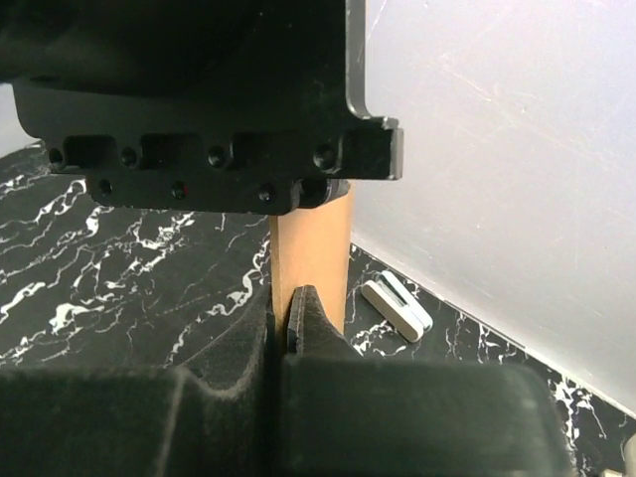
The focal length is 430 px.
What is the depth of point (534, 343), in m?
0.649
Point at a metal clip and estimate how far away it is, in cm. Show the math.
Position in the image: (386, 292)
Endpoints: (374, 280), (424, 333)
Apparent size = √((424 - 374)² + (333 - 280)²) = 73 px
Real size ≈ 9.9 cm
Depth = focal length · real size / apparent size = 430 · 9.9 / 73 = 58.3 cm
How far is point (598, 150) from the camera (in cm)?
47.9
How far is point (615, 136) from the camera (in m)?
0.465
